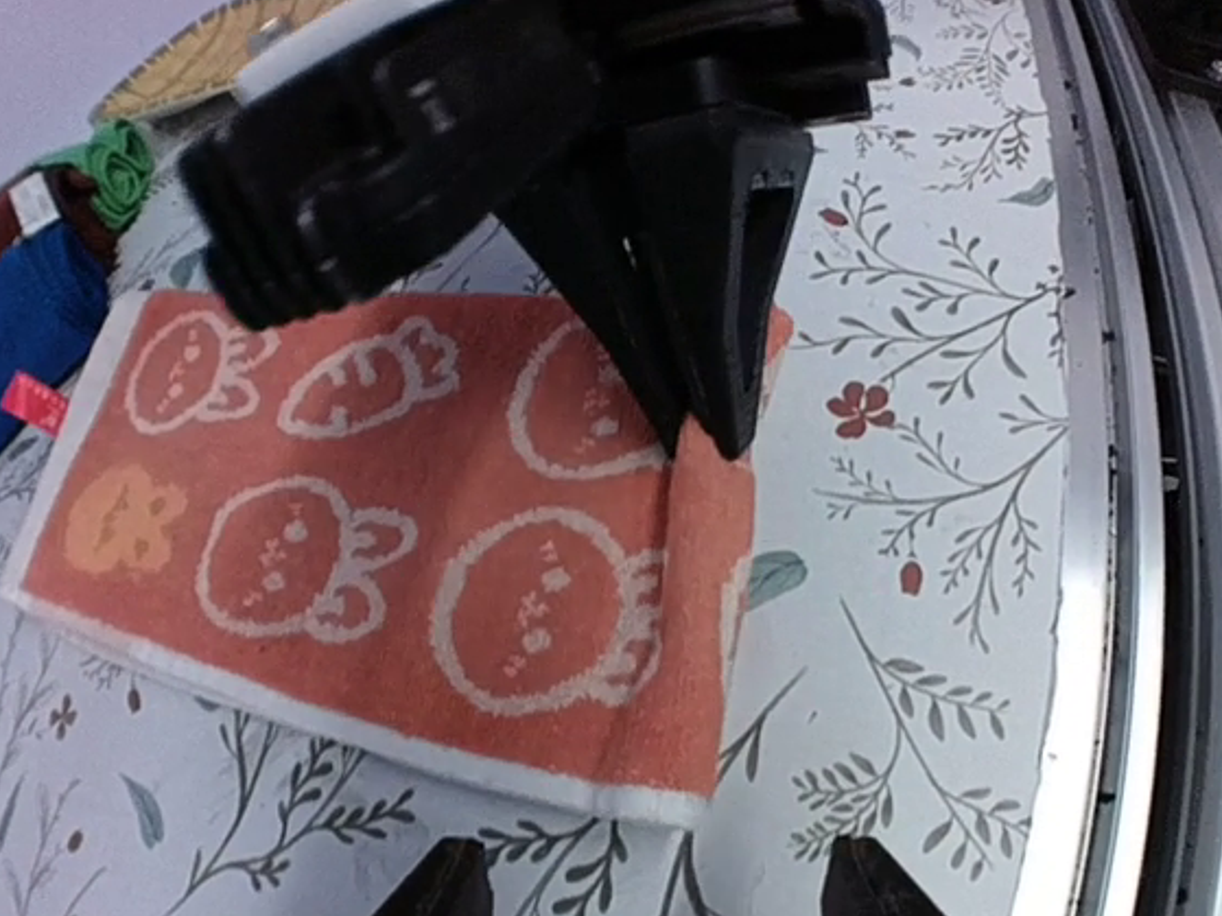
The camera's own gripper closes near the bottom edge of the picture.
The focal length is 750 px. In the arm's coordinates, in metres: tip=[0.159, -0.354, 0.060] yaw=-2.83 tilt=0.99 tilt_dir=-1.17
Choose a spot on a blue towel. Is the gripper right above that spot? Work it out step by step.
Blue towel: pixel (38, 309)
Spot straight below the gripper: (693, 883)
Error right in the image ≈ -0.261 m
Error up in the image ≈ 0.180 m
Image right, in the arm's axes = (cos(yaw), sin(yaw)) = (cos(-2.83), sin(-2.83)) = (-0.952, -0.307)
Image up, in the arm's axes = (-sin(yaw), cos(yaw)) = (0.307, -0.952)
Move = error right × image right + error up × image up = -0.261 × (-0.952, -0.307) + 0.180 × (0.307, -0.952) = (0.304, -0.091) m
Target = tip + move = (0.159, -0.354) + (0.304, -0.091) = (0.463, -0.445) m
Distance to move = √(0.304² + (-0.091)²) = 0.317 m
Lined up (within 0.02 m)? 0.317 ≥ 0.02, so no
